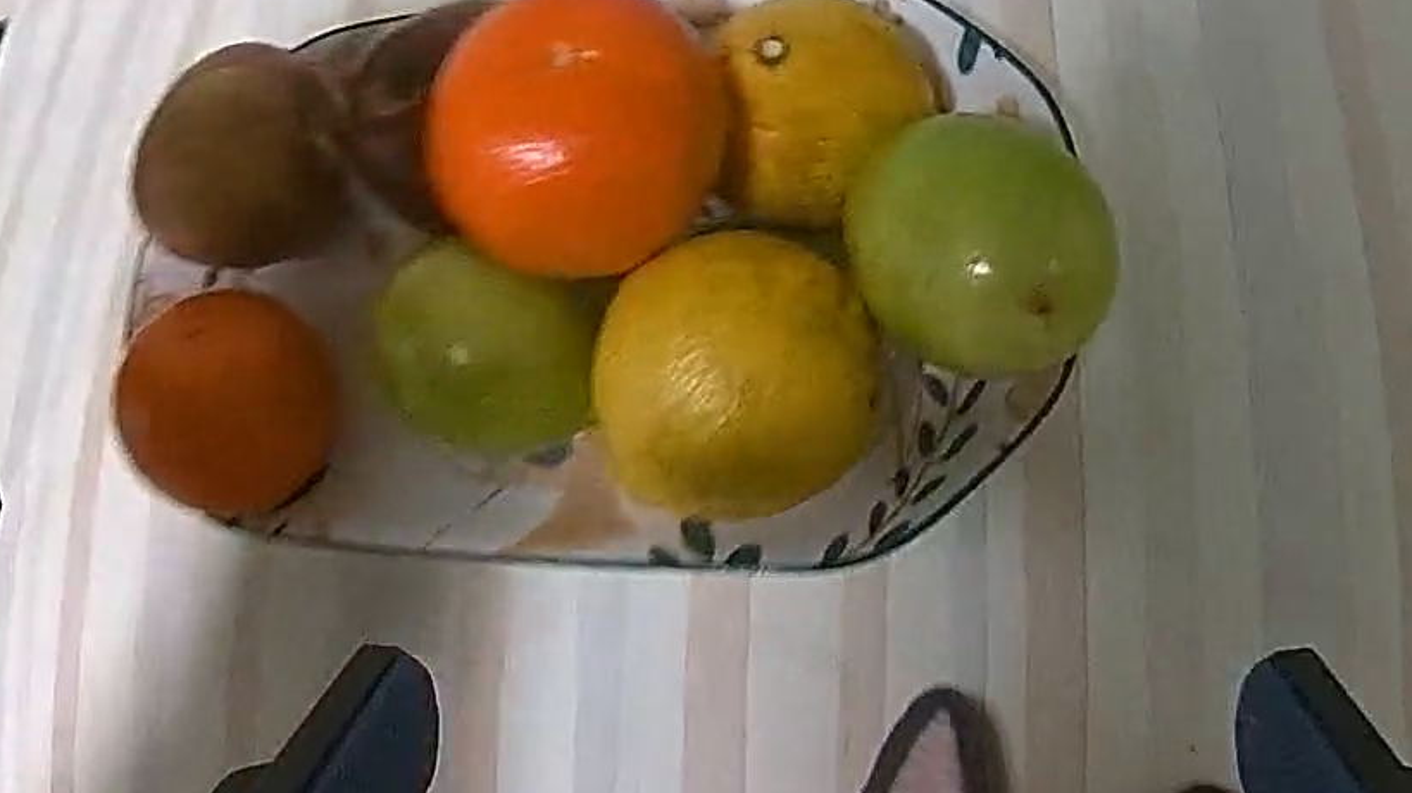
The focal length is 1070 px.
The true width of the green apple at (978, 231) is 55 mm.
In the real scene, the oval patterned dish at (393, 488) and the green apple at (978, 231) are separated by 168 mm, point to point.
